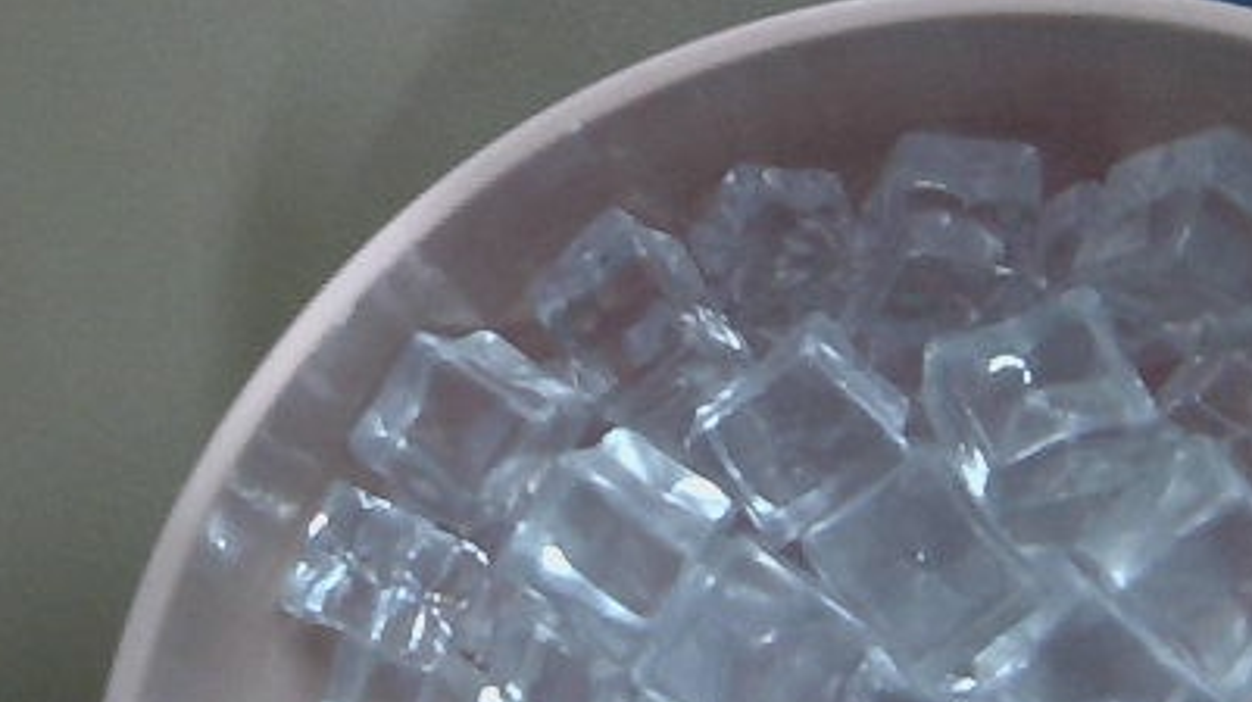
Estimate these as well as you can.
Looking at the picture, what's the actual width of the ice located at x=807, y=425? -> I'd say 2.5 centimeters.
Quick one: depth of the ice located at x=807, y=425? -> Roughly 20.1 centimeters.
